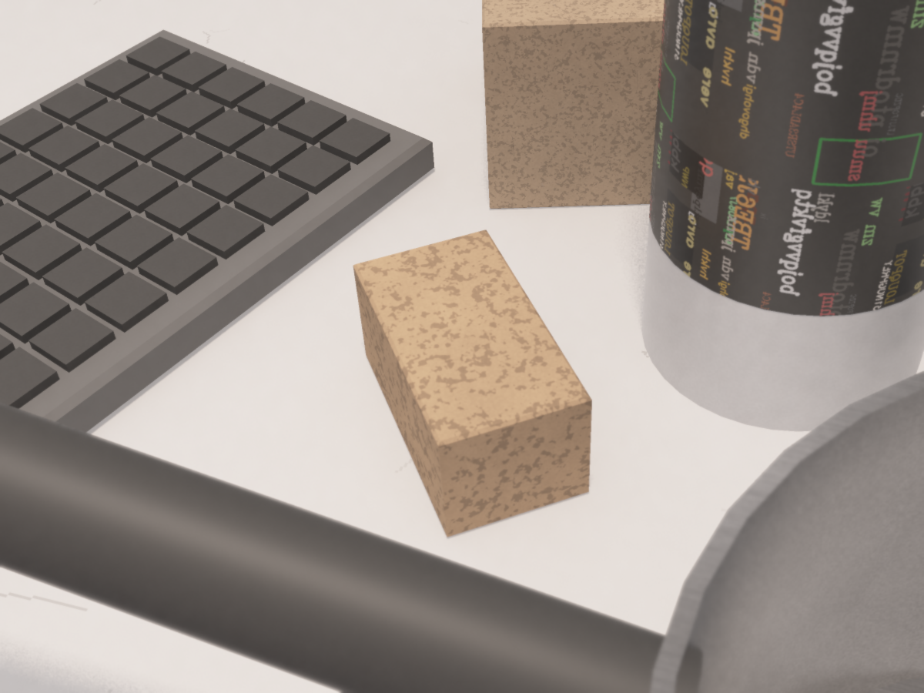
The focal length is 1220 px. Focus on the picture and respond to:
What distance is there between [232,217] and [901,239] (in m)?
0.190

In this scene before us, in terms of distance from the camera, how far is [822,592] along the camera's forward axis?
0.218 metres

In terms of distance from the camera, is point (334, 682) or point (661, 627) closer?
point (334, 682)

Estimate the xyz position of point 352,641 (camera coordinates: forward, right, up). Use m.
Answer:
(0.160, -0.014, -0.039)

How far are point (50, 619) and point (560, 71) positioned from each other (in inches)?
7.92

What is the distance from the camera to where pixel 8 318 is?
33.4cm

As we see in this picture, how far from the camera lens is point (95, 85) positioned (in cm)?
42.2

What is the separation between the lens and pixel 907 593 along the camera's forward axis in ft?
0.763

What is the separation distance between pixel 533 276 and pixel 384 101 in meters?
0.111

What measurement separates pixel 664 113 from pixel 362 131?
135 millimetres

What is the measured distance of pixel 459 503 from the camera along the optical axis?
0.286m

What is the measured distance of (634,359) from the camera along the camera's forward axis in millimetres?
334

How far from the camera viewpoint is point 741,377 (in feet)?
1.002

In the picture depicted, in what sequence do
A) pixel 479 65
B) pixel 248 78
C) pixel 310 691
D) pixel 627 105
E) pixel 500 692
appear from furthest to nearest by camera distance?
pixel 479 65
pixel 248 78
pixel 627 105
pixel 310 691
pixel 500 692

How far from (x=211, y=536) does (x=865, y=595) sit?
0.420ft

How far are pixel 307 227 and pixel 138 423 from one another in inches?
3.09

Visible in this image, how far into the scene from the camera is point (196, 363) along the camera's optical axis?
34.2cm

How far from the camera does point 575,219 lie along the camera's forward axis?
0.381 meters

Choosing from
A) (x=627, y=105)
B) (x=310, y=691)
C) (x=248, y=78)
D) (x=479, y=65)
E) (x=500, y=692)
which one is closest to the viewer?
(x=500, y=692)

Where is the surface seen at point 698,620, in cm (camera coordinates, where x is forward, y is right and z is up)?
(16.8, 3.3, -3.8)

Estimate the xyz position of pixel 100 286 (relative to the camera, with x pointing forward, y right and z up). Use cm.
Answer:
(34.4, -10.2, 1.7)

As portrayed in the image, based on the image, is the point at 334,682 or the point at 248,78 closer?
the point at 334,682
